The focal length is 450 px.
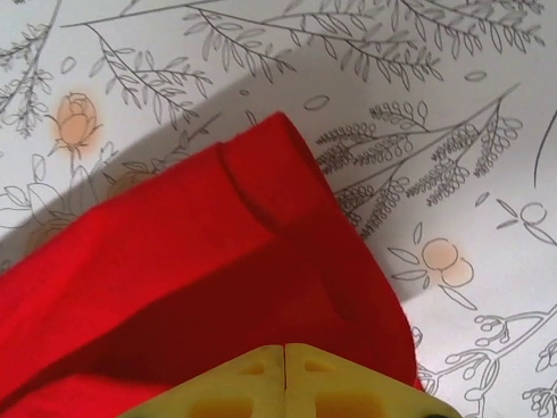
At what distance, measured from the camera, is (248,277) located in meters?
0.148

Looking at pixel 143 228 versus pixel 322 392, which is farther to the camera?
pixel 143 228

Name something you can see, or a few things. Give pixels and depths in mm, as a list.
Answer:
- red cloth [163, 276]: 155 mm

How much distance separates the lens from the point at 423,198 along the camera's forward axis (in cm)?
13.7

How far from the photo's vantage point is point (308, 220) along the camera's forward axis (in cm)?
14.1

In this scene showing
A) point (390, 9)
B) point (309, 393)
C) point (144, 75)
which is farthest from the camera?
point (144, 75)

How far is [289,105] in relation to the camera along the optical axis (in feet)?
0.465

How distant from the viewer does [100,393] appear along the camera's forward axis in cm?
17.2

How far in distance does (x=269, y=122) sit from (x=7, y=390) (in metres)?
0.153

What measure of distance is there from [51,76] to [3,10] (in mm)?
31

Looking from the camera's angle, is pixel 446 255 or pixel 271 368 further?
pixel 446 255

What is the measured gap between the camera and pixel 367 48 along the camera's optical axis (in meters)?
0.133

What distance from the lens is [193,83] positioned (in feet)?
0.485

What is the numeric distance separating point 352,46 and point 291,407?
0.106 meters

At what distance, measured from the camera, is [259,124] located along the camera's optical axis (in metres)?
0.141

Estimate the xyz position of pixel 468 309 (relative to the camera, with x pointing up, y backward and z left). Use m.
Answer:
(-0.031, -0.139, -0.060)

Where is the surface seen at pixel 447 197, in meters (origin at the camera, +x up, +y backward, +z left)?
(0.004, -0.135, -0.052)
